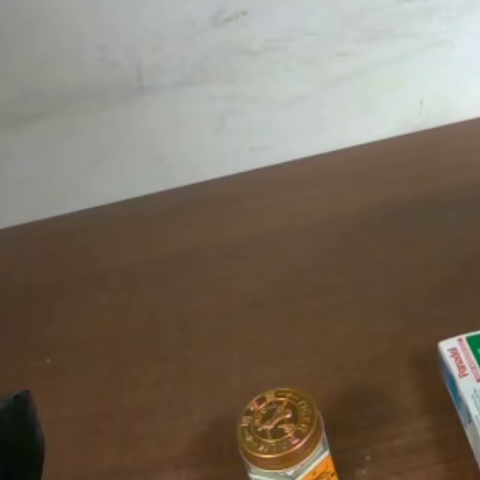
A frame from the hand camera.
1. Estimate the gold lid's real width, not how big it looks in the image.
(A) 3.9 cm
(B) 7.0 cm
A
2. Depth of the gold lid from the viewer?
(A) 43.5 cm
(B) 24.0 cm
B
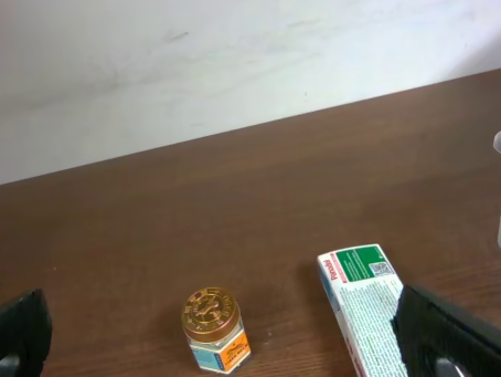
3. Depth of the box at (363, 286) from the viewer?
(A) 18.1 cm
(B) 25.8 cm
B
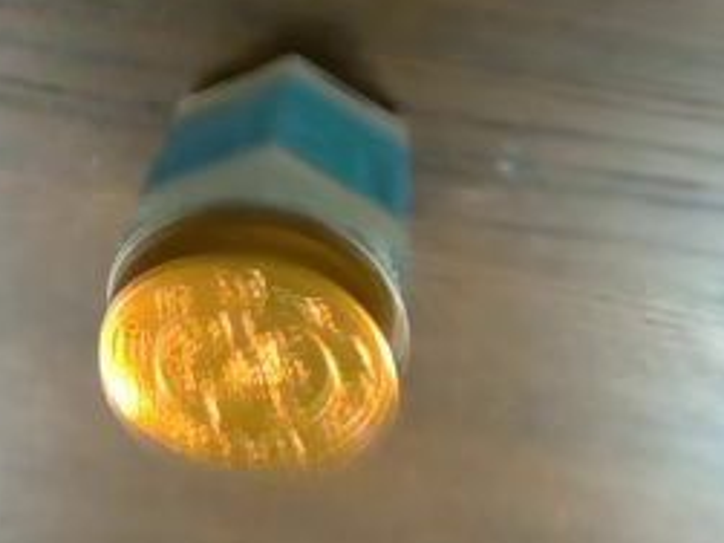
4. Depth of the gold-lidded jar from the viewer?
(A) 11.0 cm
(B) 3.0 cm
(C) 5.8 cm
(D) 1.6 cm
A
